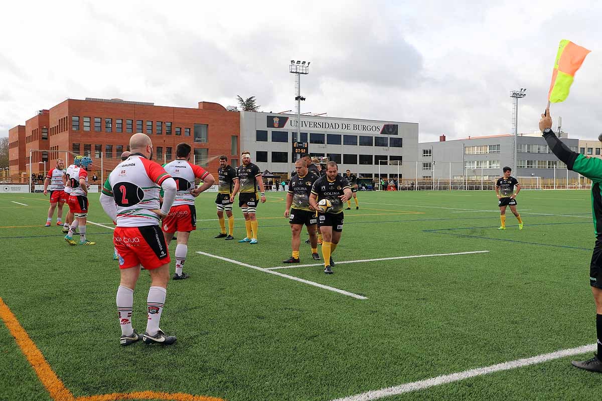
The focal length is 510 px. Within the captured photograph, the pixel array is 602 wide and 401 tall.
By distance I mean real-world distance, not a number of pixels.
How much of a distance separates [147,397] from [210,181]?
3.88 m

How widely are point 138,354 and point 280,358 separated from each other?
125cm

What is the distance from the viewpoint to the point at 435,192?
5678cm

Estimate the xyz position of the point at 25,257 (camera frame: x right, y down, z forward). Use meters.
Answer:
(-5.23, 1.08, 9.73)

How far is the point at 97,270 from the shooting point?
840 cm

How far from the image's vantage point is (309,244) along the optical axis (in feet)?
40.2

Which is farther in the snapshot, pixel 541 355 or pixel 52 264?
pixel 52 264

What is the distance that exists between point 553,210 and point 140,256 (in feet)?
80.0

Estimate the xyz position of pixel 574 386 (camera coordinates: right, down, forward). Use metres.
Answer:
(2.03, 1.38, 3.80)

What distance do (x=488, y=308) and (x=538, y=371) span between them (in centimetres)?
200

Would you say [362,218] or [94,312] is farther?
[362,218]

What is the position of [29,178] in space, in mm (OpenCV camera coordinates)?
(-26281, -2164, 49719)

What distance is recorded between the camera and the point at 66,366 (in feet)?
13.6

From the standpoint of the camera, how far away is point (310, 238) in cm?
979

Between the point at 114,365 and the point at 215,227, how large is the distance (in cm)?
1169

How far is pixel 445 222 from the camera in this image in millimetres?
18219

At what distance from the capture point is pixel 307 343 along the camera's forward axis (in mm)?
4738

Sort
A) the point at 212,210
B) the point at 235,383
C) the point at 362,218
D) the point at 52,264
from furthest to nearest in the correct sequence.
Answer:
the point at 212,210 → the point at 362,218 → the point at 52,264 → the point at 235,383

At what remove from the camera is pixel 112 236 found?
13336 millimetres

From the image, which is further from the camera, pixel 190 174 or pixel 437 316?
pixel 190 174

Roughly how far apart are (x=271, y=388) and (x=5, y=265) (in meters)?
7.07

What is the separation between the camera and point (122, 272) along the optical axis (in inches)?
187

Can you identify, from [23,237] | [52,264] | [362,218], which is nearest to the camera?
[52,264]
